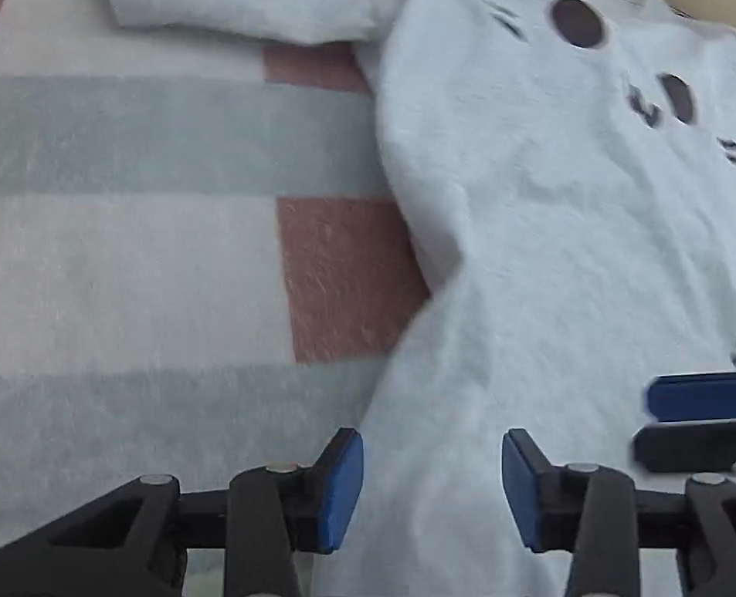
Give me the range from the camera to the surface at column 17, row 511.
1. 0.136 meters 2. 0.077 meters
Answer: 1
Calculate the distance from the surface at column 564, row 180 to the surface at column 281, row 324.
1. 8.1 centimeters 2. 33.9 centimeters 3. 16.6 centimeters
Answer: 3
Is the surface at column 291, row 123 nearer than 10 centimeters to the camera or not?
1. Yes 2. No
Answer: 2
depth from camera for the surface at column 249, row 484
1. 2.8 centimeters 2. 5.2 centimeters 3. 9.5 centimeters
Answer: 3
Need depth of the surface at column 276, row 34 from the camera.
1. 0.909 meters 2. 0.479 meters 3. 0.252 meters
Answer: 3
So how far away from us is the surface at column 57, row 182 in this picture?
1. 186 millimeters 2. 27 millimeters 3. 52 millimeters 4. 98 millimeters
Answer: 1
